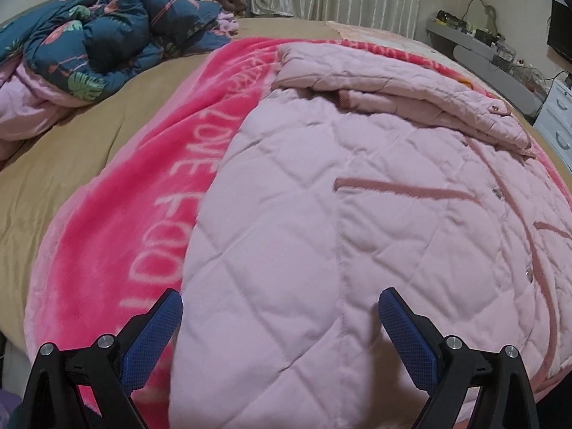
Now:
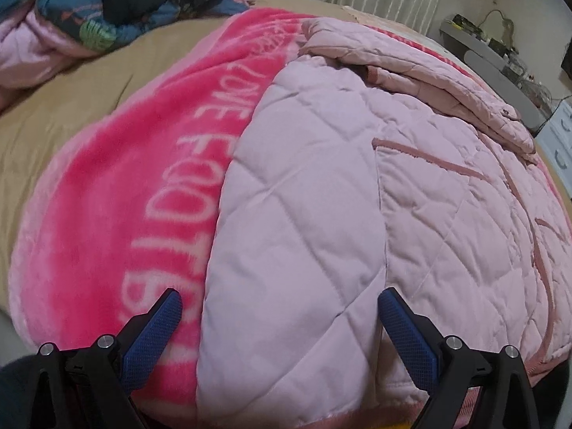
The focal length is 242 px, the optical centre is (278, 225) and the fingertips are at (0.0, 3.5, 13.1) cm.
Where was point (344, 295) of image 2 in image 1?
[288, 352]
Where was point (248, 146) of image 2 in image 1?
[207, 208]
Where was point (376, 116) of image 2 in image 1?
[345, 149]
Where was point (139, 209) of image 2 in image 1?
[124, 272]
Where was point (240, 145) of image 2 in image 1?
[202, 207]
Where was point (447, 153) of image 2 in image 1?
[423, 175]
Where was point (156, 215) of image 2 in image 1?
[137, 278]
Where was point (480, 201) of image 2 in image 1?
[459, 226]
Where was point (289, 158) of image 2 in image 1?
[241, 219]
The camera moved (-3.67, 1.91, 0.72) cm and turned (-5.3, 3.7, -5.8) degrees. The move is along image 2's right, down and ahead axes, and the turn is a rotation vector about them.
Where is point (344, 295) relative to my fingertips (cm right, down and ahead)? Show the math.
In image 1: (288, 352)
Lens distortion: large, but it mostly cancels out here
Corrected for the turn = (288, 352) rotated by (5.3, -3.7, 5.8) degrees = (261, 324)
Disparity in x = 261 - 344 = -83 px
Pixels from centre = 261 - 278 = -17 px
Depth = (focal length · move right - pixels from centre · move ahead) / disparity = (242 · (-3.67) - (-17) · 0.72) / (-83) = (-888.14 - (-12.24)) / (-83) = -875.9 / (-83) = 10.6 cm
Right of the camera ≈ 3.0 cm
Down from the camera ≈ 3.2 cm
From the fingertips = (right, down, depth) - fingertips = (3.0, 3.2, 10.6) - (0.0, 3.5, 13.1) = (3.0, -0.3, -2.5) cm
If I closed now, would that point be between the fingertips? maybe
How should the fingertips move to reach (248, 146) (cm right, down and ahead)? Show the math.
In image 1: (207, 208)
Lens distortion: small
Corrected for the turn = (207, 208) rotated by (5.3, -3.7, 5.8) degrees = (192, 177)
Disparity in x = 192 - 248 = -56 px
Pixels from centre = 192 - 278 = -86 px
Depth = (focal length · move right - pixels from centre · move ahead) / disparity = (242 · (-3.67) - (-86) · 0.72) / (-56) = (-888.14 - (-61.92)) / (-56) = -826.22 / (-56) = 14.8 cm
Right of the camera ≈ -2.0 cm
Down from the camera ≈ -5.1 cm
From the fingertips = (right, down, depth) - fingertips = (-2.0, -5.1, 14.8) - (0.0, 3.5, 13.1) = (-2.0, -8.6, 1.7) cm
If I closed now, would that point be between the fingertips? no
